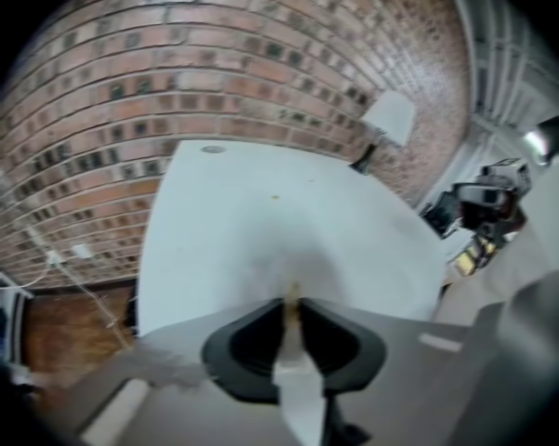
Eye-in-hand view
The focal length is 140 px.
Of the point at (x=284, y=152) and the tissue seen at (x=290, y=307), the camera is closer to the tissue seen at (x=290, y=307).
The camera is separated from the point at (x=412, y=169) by 1011 mm.
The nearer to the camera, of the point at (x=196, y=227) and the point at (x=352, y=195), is the point at (x=196, y=227).
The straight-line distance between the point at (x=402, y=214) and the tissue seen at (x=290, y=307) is 474 mm.
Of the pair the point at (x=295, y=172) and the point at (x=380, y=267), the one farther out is the point at (x=295, y=172).
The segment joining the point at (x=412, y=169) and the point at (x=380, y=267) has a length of 1540 mm.
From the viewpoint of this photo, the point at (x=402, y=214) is 364 mm away.
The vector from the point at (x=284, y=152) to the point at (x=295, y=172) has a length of 146 mm.
